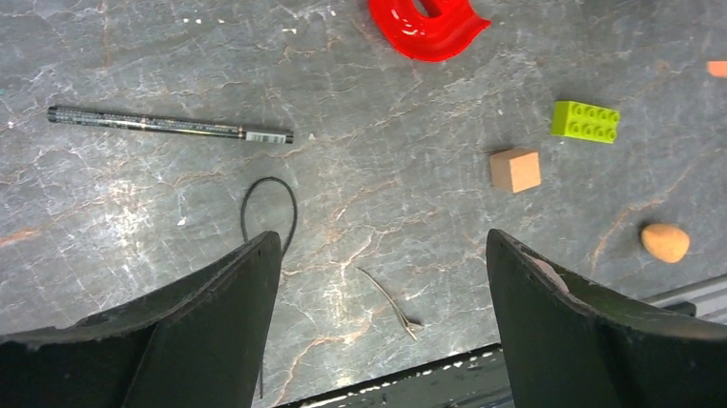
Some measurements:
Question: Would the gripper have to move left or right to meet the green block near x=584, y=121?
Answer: Right, as far as I can tell.

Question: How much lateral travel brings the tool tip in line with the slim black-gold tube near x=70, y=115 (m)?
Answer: Something like 0.181m to the left.

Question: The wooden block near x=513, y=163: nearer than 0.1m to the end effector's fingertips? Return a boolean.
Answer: false

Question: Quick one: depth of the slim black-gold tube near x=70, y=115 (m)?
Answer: Its depth is about 0.237m.

